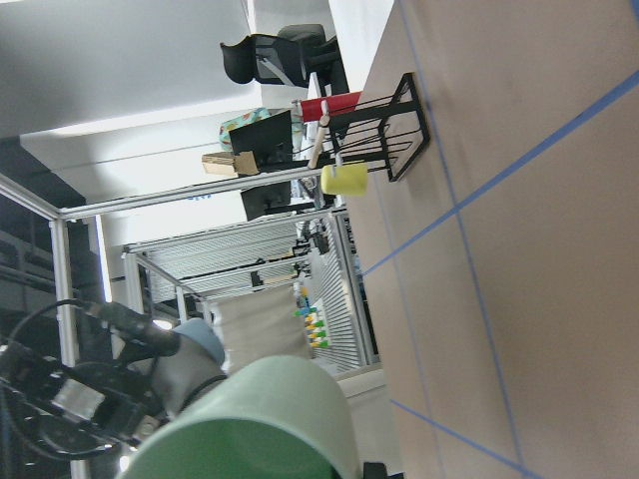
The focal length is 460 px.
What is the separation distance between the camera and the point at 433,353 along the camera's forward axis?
0.982 metres

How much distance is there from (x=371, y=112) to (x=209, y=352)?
48.0 cm

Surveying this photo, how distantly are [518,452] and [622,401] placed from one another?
286mm

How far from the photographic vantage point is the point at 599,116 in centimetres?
41.4

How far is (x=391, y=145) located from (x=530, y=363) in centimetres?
51.6

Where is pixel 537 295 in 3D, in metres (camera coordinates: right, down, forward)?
(0.267, 0.071, 0.565)

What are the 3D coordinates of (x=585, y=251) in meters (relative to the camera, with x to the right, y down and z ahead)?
(0.270, 0.014, 0.467)

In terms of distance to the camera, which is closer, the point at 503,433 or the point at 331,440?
the point at 331,440

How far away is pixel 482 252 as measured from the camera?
0.680m

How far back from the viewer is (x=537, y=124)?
1.644ft

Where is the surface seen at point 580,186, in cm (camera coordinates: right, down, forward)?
(25.8, -5.1, 45.5)

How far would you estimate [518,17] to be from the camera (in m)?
0.496

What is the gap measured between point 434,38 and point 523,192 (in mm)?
298

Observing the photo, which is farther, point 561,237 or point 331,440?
point 561,237

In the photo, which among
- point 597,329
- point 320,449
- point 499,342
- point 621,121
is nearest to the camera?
point 320,449

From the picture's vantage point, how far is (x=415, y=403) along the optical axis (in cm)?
119.0

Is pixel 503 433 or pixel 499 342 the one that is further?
pixel 503 433

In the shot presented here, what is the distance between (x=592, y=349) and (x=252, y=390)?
457 mm

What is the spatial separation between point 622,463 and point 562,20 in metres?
0.449

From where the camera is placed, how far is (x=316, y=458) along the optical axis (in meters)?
0.197

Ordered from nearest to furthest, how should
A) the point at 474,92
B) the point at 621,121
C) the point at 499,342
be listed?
the point at 621,121 → the point at 474,92 → the point at 499,342

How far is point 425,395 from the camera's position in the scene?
1.099 m

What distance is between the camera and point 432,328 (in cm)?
95.8
